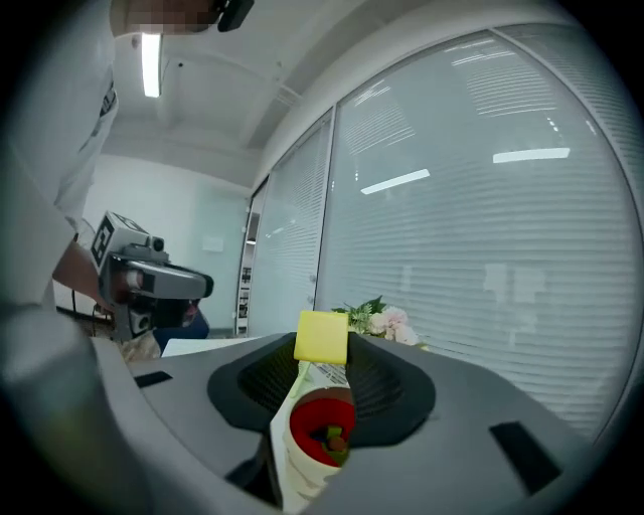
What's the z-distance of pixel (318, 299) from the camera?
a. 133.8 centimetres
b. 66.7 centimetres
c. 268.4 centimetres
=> b
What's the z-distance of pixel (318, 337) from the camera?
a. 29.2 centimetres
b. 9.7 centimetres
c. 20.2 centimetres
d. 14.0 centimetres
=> b
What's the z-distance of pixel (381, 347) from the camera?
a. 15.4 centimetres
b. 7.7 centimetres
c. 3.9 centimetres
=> b
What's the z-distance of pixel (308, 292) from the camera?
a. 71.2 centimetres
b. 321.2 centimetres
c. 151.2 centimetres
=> a
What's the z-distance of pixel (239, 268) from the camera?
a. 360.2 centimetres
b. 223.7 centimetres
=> b
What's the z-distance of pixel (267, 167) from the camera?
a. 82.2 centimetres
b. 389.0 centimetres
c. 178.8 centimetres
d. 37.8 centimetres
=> c
